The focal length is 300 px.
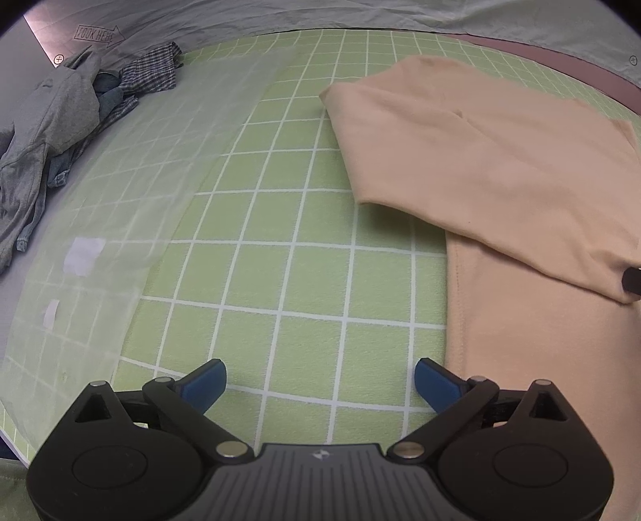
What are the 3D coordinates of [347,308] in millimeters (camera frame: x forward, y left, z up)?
(171, -16, -9)

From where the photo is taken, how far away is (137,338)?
0.586 feet

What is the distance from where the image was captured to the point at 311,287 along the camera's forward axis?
179 millimetres

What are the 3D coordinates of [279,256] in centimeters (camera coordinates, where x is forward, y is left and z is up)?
(19.0, 2.5, 2.3)

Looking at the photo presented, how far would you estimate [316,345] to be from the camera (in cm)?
16.4

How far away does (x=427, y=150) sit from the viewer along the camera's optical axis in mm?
188

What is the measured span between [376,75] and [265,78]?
5.34 inches

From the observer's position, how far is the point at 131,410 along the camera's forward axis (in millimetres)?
79

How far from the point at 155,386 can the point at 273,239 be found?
0.131 metres

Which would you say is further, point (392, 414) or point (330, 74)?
point (330, 74)

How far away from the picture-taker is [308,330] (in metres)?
0.169

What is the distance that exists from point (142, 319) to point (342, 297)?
5.48 inches

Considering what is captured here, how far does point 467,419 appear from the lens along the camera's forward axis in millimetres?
70

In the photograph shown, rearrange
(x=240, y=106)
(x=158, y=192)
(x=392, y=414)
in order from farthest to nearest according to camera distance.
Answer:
(x=240, y=106) > (x=158, y=192) > (x=392, y=414)

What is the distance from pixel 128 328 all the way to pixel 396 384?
183mm

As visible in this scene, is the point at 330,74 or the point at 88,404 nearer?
the point at 88,404

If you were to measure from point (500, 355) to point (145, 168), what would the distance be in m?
0.348

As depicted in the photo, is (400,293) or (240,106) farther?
(240,106)

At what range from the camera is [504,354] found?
0.148m

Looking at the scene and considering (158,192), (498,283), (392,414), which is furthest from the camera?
(158,192)

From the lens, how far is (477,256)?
0.174 m

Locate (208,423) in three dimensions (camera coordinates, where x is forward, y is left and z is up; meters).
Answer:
(0.070, 0.029, -0.035)

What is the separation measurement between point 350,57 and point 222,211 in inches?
11.46
